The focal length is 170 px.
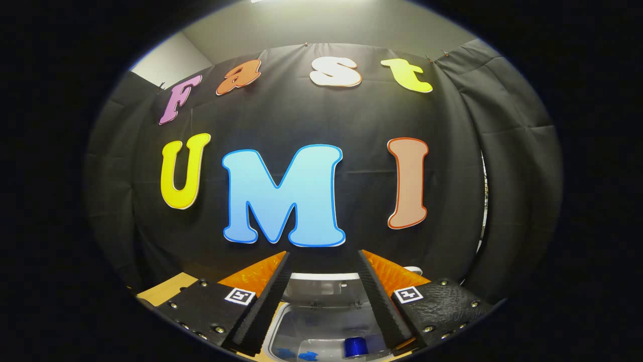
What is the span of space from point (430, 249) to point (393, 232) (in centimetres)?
21.2

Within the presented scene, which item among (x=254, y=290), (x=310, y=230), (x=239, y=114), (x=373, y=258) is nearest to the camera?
(x=254, y=290)

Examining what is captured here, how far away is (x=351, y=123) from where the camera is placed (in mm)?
422

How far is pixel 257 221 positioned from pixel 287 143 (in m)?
0.253

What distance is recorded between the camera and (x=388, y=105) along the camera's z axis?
431 mm

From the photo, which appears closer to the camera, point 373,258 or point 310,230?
point 373,258

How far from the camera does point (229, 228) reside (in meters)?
0.402

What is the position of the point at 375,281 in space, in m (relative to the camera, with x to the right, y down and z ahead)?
(0.036, 0.073, 0.086)

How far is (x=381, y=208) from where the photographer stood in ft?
1.360

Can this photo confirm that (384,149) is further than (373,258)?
Yes

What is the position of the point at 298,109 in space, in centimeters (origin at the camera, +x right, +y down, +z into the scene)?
(-7.0, -26.2, 43.0)

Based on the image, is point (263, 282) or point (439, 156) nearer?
point (263, 282)

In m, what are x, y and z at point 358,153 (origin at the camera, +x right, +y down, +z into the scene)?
(0.099, -0.100, 0.414)

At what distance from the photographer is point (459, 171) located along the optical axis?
0.413m

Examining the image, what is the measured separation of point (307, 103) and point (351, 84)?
0.604 ft

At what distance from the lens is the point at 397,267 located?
0.332 feet

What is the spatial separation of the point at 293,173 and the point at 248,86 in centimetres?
44.6

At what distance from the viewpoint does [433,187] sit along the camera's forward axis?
1.409 feet

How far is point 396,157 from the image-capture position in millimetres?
414

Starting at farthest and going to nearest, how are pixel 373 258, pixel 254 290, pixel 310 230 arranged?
pixel 310 230
pixel 373 258
pixel 254 290

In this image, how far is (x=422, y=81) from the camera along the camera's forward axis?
1.425ft

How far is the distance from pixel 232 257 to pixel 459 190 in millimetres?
818

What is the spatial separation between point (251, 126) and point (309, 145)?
201mm
